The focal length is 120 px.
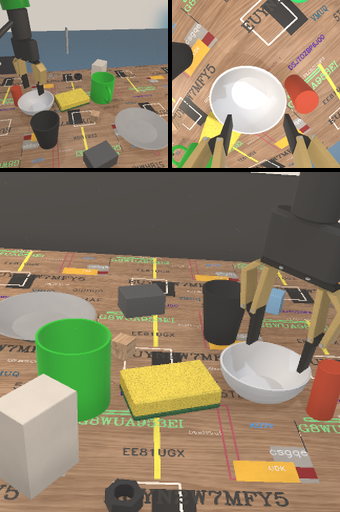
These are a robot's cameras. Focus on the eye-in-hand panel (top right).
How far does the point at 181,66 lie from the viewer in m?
0.16

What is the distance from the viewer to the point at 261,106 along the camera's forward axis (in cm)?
22.0

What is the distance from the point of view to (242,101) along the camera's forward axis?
21.9cm

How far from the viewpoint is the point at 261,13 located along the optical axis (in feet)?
0.56

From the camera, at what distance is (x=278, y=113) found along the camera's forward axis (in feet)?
0.63

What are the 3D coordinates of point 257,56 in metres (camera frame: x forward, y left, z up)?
(0.195, -0.002, 0.044)

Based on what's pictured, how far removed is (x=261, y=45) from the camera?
0.619 feet

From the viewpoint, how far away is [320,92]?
0.21 metres

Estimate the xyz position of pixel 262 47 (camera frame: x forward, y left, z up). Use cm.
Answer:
(18.9, -1.1, 5.8)

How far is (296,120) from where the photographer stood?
236 mm

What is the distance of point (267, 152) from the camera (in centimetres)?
27.4

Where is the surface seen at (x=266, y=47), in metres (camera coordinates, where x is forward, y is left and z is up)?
(0.189, -0.016, 0.059)
